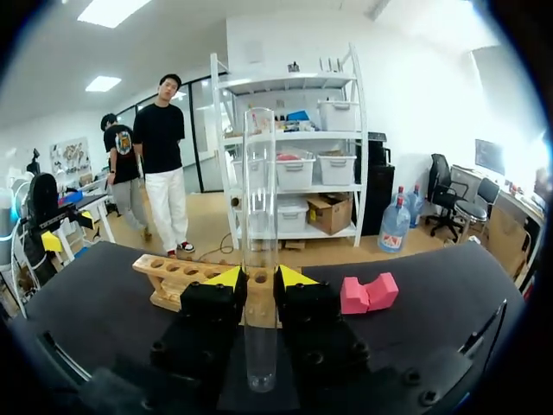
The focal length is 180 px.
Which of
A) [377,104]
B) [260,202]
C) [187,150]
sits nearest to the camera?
[260,202]

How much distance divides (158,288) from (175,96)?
389.7 cm

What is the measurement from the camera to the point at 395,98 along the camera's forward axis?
4.376ft

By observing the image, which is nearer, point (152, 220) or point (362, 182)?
point (362, 182)

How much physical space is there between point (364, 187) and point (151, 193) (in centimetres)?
177.6

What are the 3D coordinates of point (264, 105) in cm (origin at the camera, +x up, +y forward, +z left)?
(96.7, 165.6, 0.2)

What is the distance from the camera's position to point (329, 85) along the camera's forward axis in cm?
134.8

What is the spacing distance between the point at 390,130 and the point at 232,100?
1692mm

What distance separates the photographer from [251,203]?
0.105m

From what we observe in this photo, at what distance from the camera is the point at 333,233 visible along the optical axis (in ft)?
4.812

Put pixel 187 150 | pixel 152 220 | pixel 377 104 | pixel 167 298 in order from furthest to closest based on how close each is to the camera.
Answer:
pixel 187 150
pixel 152 220
pixel 377 104
pixel 167 298

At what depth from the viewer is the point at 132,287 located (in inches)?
10.25

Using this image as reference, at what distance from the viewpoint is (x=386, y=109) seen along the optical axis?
4.621 feet

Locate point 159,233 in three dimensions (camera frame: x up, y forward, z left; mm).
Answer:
(-304, 1523, 1010)

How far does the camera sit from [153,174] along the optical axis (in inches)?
51.78

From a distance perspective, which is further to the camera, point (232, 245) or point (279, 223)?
point (232, 245)

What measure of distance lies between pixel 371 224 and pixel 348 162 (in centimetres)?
74.4

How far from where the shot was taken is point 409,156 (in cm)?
152.4

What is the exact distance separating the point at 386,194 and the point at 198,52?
3.311 m

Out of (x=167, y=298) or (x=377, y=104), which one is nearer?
(x=167, y=298)

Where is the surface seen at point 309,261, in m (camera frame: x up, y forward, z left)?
(-0.497, 1.417, -0.368)

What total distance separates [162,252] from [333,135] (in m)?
1.978

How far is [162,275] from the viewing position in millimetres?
201
